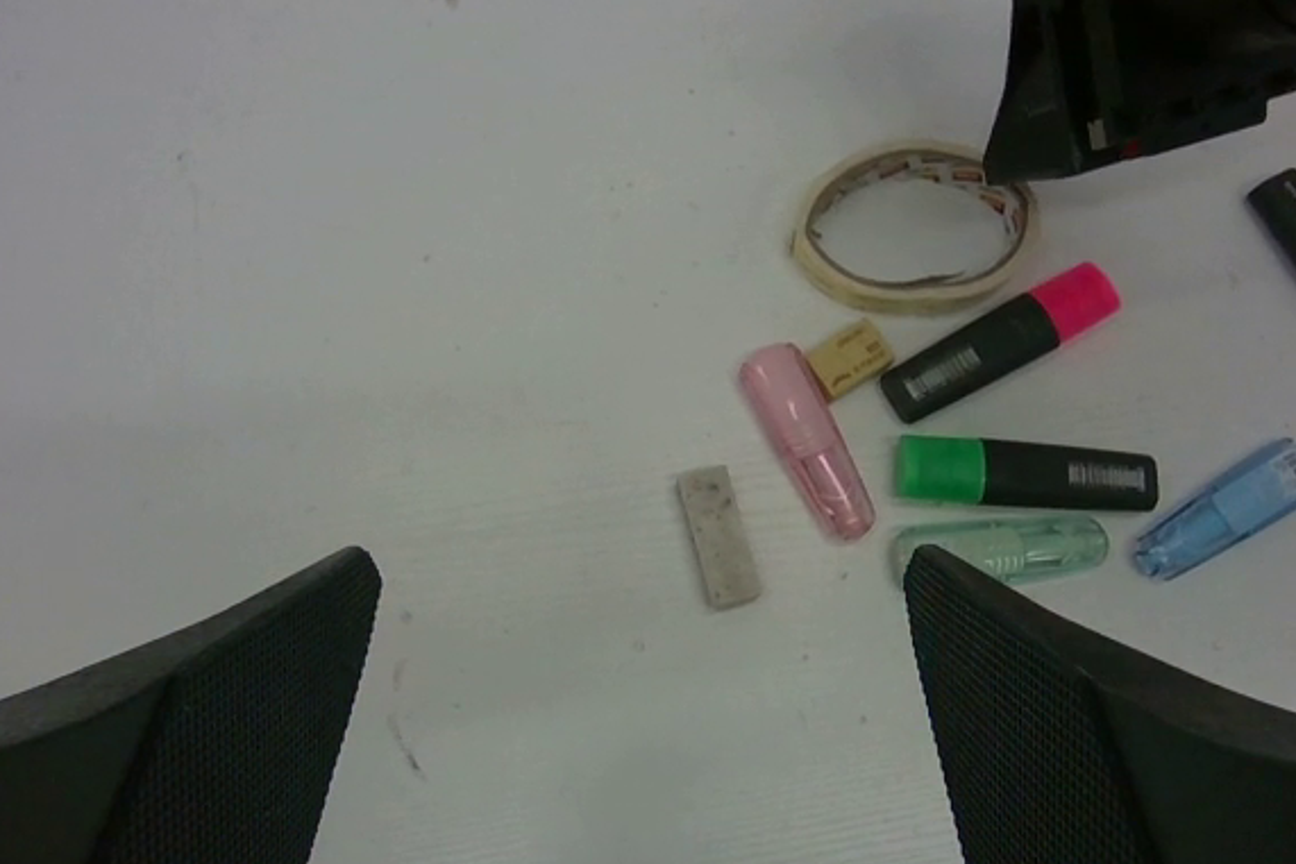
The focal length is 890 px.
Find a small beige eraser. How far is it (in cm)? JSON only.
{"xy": [852, 357], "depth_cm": 36.4}
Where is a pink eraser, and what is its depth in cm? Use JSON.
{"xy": [809, 438], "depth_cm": 35.6}
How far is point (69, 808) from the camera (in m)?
0.076
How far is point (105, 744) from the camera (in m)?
0.080
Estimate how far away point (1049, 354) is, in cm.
37.7
